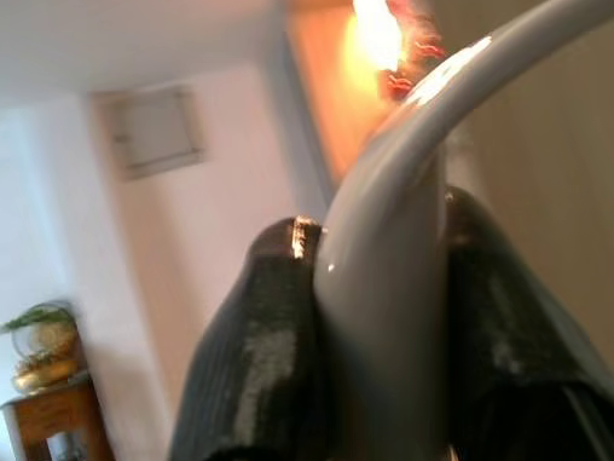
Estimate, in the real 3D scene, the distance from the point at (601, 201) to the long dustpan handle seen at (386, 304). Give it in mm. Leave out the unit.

842

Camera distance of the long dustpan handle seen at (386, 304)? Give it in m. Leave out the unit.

0.064

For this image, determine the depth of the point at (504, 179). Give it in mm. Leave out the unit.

783

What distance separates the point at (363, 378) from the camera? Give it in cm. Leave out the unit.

6.7

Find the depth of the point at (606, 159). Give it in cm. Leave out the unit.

79.3

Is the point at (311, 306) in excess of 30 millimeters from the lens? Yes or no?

yes

